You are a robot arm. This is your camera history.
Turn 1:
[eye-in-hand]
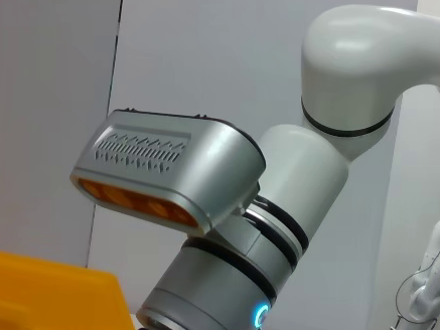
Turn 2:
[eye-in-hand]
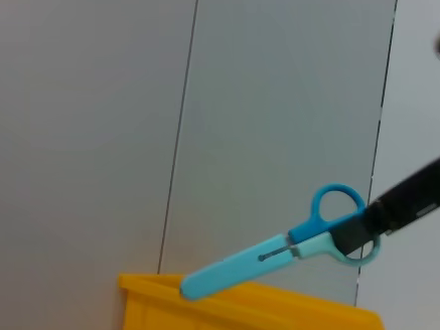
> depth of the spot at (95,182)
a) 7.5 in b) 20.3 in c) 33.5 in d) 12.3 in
b)
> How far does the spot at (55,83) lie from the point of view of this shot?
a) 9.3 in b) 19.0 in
b)
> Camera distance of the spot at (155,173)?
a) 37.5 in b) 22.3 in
b)
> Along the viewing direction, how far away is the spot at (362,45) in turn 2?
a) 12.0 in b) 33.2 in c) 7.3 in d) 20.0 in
b)
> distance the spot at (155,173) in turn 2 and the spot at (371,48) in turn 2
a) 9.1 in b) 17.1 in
b)
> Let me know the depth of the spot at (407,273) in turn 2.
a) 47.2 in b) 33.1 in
b)
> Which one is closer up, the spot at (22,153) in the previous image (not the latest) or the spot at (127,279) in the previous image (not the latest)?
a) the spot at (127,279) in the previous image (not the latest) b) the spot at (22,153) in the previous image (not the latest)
b)
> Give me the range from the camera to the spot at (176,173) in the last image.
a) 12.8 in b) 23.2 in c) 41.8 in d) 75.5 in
b)
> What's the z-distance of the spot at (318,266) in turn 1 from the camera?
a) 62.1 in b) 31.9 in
b)
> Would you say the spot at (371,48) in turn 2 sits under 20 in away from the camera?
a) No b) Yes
a)
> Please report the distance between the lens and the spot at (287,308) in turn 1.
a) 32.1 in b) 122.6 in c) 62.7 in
a)
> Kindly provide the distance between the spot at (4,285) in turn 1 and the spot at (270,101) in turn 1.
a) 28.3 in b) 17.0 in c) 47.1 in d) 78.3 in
b)
